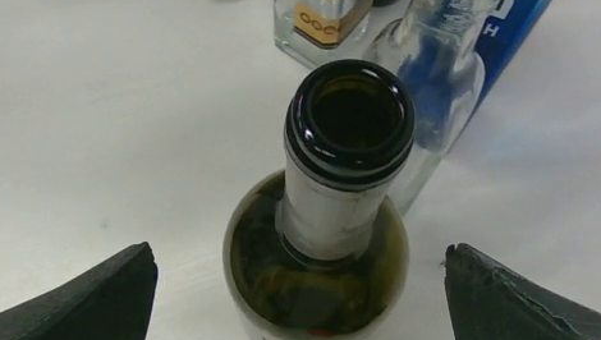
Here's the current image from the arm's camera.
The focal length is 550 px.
true distance the point at (41, 124) to the point at (191, 30): 145 mm
the point at (469, 272) distance from viewpoint: 126 mm
depth at the point at (46, 27): 473 mm
viewer distance to the point at (58, 128): 435 mm
